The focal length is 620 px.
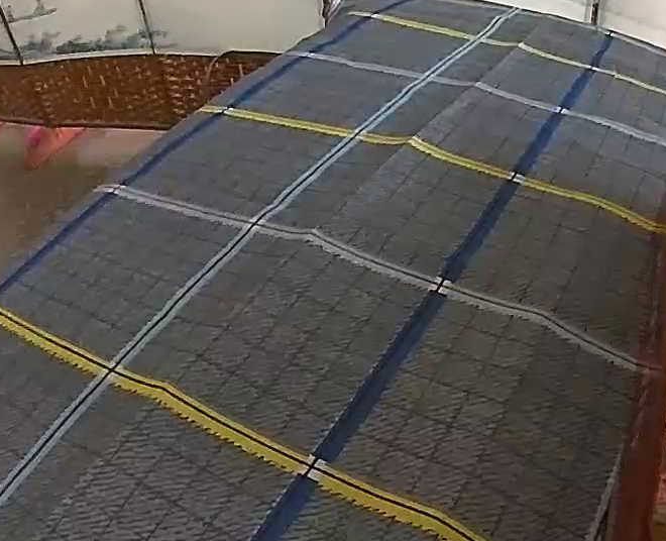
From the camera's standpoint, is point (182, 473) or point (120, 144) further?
point (120, 144)

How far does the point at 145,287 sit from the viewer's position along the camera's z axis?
29.4 centimetres

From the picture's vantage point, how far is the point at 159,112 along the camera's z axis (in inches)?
61.56

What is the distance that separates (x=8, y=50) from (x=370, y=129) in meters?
1.659

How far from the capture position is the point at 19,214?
1569mm

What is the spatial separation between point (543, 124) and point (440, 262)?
16.9 cm

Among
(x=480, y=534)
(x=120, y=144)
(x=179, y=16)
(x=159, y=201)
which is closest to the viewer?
(x=480, y=534)

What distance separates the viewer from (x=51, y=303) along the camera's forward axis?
292mm

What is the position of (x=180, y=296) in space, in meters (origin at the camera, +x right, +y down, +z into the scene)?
(-0.071, 0.011, 0.287)

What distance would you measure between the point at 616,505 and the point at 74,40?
168.2cm

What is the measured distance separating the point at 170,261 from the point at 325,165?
0.111 metres

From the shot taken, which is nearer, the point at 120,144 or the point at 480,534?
the point at 480,534

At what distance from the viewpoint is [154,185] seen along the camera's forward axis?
364 mm

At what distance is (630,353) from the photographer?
0.246 meters

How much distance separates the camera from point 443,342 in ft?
0.834

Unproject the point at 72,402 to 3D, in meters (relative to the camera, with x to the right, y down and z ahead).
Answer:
(-0.110, 0.052, 0.243)

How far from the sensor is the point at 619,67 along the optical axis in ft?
1.601

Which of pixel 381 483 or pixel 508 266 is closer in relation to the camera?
pixel 381 483

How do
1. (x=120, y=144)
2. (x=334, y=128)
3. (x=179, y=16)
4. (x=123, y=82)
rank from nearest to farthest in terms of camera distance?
(x=334, y=128)
(x=179, y=16)
(x=123, y=82)
(x=120, y=144)

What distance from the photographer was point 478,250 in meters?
0.298

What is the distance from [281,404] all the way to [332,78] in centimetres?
30.2

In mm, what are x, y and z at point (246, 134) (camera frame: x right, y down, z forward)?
(-54, -91, 401)

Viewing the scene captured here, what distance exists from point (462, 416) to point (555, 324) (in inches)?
2.66
